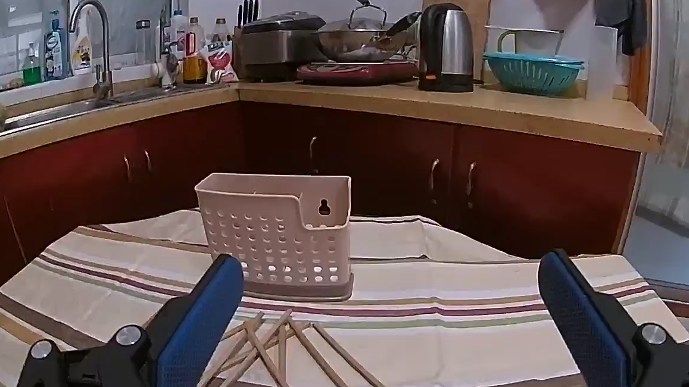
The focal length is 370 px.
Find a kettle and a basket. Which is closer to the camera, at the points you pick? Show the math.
Kettle: pixel (445, 37), depth ≈ 86.1 cm
Basket: pixel (283, 225), depth ≈ 39.1 cm
Depths: 39.1 < 86.1
Closer: basket
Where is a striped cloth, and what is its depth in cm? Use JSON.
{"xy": [445, 317], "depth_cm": 39.6}
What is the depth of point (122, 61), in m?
1.235
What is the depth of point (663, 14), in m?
1.038
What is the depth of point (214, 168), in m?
1.034
